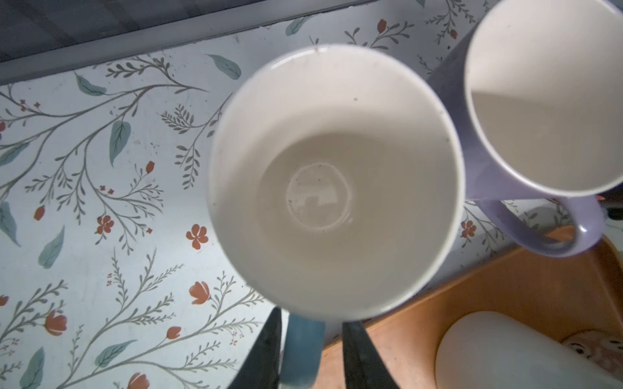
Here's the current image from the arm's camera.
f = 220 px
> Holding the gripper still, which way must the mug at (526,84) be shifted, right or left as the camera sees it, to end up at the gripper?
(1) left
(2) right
1
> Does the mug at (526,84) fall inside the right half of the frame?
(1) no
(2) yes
2
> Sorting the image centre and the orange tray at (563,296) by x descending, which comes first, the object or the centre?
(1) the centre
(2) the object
2
